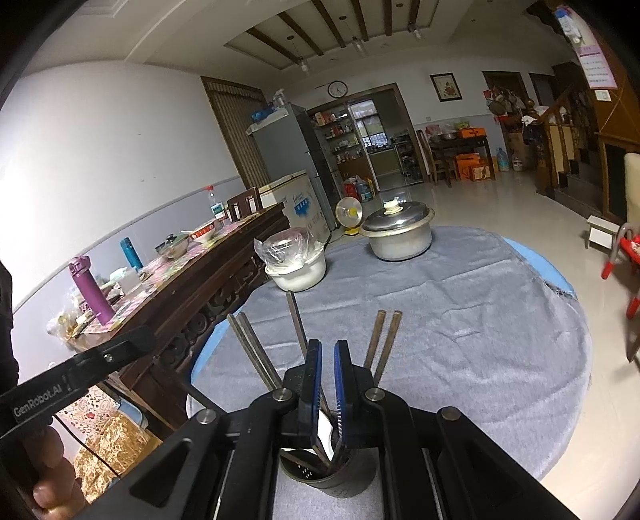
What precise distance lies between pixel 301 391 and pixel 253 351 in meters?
0.157

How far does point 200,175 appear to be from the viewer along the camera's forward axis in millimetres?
1901

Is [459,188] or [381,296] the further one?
[459,188]

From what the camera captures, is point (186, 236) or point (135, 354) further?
point (186, 236)

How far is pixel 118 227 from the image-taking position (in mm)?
1131

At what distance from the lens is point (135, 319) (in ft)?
1.387

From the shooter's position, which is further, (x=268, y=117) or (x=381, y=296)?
(x=268, y=117)

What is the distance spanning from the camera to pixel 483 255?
0.508 meters

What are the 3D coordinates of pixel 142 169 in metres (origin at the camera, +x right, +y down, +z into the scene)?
(-1.352, -0.840, 1.307)

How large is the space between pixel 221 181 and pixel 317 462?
2531 mm

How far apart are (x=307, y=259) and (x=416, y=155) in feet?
14.805

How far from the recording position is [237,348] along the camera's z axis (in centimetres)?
54.1

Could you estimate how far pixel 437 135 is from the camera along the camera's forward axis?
3239 mm

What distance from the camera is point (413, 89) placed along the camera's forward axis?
322.1 centimetres

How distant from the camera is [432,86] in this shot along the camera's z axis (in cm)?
308.4

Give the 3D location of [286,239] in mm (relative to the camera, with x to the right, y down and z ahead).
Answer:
(-102, -114, 640)

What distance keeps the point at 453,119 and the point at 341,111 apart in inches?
84.51

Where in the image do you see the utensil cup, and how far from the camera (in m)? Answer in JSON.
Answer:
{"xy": [331, 476], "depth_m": 0.156}

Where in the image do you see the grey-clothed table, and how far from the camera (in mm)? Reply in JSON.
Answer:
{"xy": [460, 319], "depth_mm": 378}
